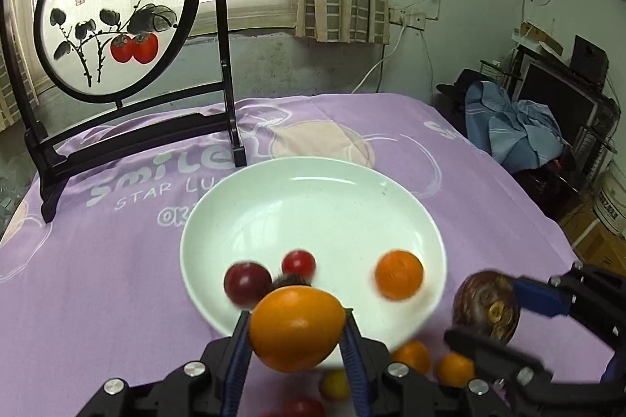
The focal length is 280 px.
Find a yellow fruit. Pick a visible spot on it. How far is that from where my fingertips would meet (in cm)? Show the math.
Where the fingertips would meet: pixel (294, 319), depth: about 13.1 cm
Yellow fruit: pixel (296, 326), depth: about 9.6 cm
Forward = object depth - fingertip depth = 9.6 - 13.1 = -3.5 cm
Right of the fingertips: about 0.1 cm
Down from the fingertips: about -0.7 cm
Straight-line distance = sqrt(forward^2 + right^2 + down^2) = sqrt((-3.5)^2 + 0.1^2 + (-0.7)^2) = 3.6 cm
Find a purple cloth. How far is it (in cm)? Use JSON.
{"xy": [84, 301], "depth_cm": 22.8}
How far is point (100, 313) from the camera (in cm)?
22.2
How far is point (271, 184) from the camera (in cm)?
32.2
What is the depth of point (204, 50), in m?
0.744
